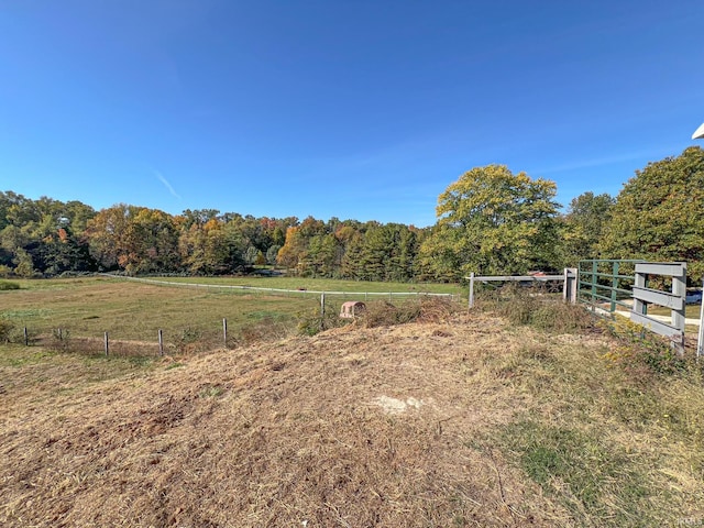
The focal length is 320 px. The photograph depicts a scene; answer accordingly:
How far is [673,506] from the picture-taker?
1956 mm

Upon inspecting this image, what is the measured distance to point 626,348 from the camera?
13.1 feet

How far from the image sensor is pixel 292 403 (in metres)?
3.70

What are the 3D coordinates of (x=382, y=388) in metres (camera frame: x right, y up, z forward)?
(0.37, -1.53, 3.92)

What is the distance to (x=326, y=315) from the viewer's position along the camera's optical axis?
31.1 feet

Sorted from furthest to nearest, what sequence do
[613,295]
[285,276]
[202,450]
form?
1. [285,276]
2. [613,295]
3. [202,450]

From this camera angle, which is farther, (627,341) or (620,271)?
(620,271)

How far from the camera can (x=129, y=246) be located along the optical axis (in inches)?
2542

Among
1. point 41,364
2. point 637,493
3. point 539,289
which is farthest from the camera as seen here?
point 41,364

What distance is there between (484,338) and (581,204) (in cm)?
6118

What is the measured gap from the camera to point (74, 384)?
749 cm

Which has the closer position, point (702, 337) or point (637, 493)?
point (637, 493)

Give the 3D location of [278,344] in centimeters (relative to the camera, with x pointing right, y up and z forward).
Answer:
(-158, -174, 689)

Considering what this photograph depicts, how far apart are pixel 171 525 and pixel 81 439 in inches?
80.5

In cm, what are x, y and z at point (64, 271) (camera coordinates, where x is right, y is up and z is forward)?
(-5646, -140, 6278)

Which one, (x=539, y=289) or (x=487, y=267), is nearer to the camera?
(x=539, y=289)

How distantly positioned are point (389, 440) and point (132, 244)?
76300 millimetres

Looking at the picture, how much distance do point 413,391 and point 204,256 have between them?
67534 millimetres

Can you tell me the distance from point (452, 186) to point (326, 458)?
17285mm

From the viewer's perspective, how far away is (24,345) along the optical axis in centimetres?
1257

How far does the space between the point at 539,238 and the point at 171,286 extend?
4506 cm

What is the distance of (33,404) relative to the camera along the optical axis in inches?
220

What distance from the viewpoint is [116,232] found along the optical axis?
6512cm
